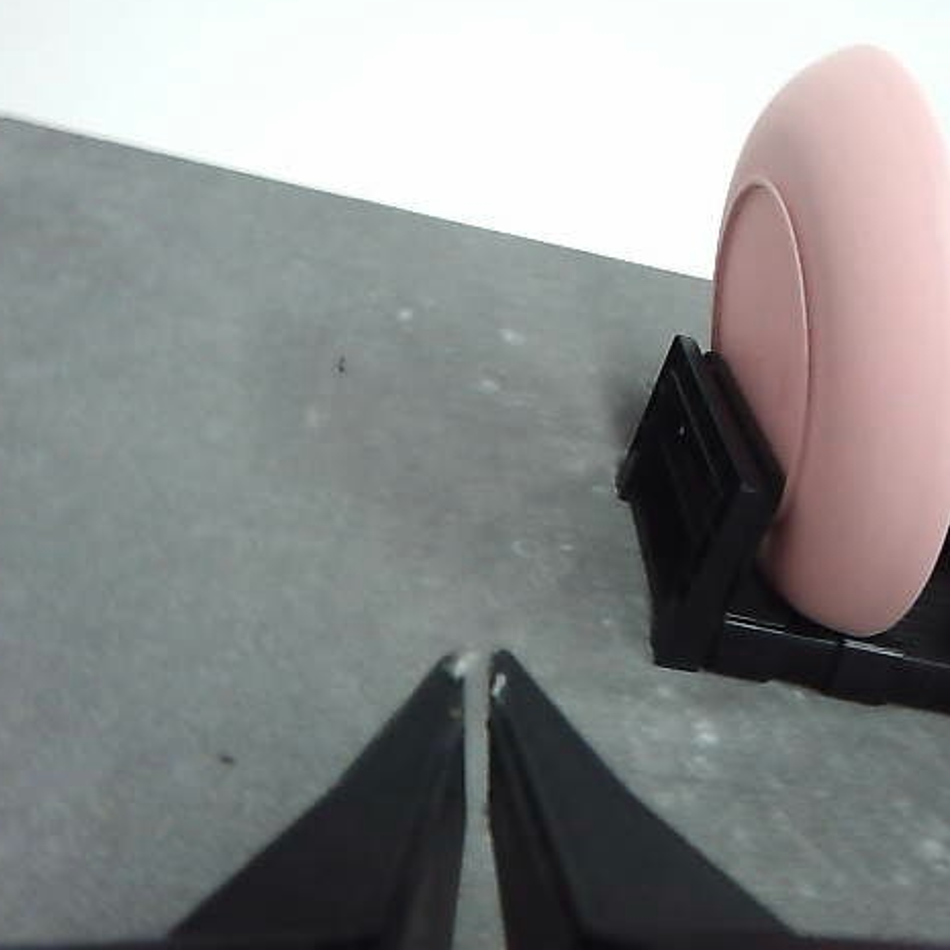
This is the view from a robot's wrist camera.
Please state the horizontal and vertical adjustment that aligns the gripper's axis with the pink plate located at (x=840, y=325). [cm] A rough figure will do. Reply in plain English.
The gripper is lined up with the pink plate located at (x=840, y=325) once it moves 10 centimeters right and 2 centimeters up.

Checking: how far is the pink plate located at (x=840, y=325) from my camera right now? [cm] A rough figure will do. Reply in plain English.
Measured from the camera, the pink plate located at (x=840, y=325) is 26 centimeters away.

